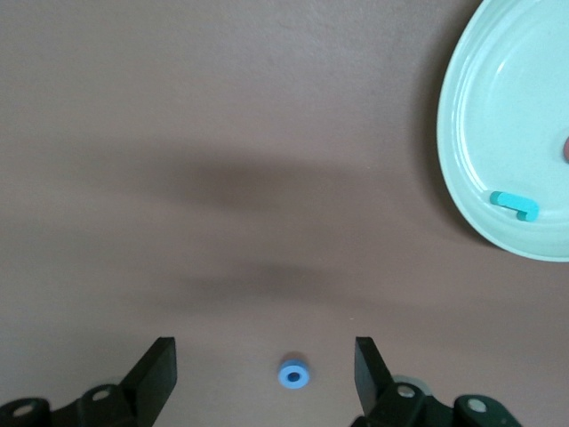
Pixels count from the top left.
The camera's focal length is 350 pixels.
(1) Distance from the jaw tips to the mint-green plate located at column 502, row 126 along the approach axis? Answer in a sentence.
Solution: The approach-axis offset between the TCP and the mint-green plate located at column 502, row 126 is 6.2 centimetres.
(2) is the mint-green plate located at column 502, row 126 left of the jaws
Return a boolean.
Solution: false
